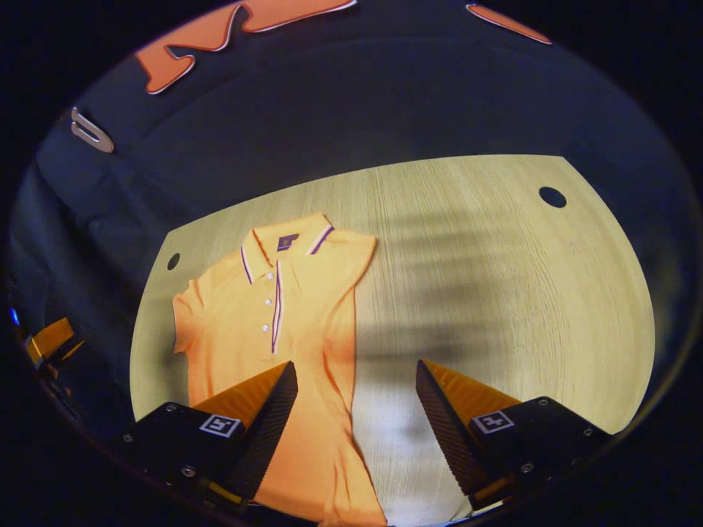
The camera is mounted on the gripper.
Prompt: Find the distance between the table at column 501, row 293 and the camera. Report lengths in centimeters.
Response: 24.2 cm

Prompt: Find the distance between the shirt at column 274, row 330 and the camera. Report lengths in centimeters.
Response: 29.6 cm

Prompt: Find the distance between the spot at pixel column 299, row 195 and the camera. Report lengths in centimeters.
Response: 45.7 cm

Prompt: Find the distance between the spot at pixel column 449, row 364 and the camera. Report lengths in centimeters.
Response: 22.0 cm

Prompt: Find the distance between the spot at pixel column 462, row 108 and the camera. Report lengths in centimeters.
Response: 26.9 cm

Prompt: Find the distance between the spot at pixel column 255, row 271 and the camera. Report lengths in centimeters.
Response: 36.7 cm

